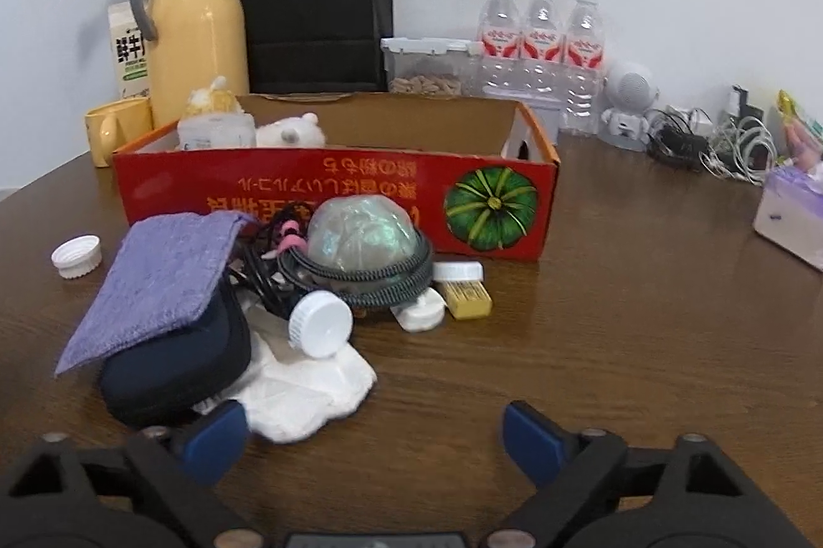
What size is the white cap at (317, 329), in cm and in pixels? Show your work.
Physical size ≈ 2.9 cm
Edges: (304, 353), (337, 296)
Apparent size = √((337 - 304)² + (353 - 296)²) = 66 px
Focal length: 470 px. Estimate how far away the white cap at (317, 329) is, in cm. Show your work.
Distance from the camera = focal length × physical size / apparent size = 470 × 2.9 / 66 = 20.7 cm
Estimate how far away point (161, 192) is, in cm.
32.3
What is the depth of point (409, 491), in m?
0.166
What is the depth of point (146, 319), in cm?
18.4
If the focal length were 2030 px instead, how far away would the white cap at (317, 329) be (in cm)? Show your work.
Distance from the camera = focal length × physical size / apparent size = 2030 × 2.9 / 66 = 89.2 cm
